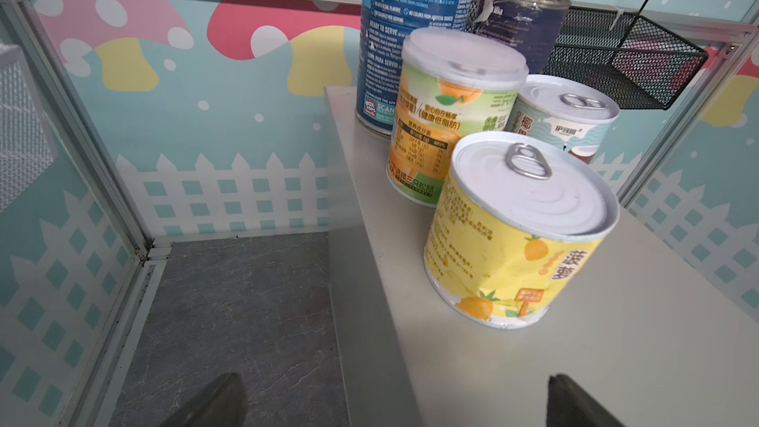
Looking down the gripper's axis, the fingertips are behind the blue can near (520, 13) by 212 millimetres.
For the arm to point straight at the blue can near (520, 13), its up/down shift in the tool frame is 112 millimetres up.
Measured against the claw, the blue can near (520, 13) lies right.
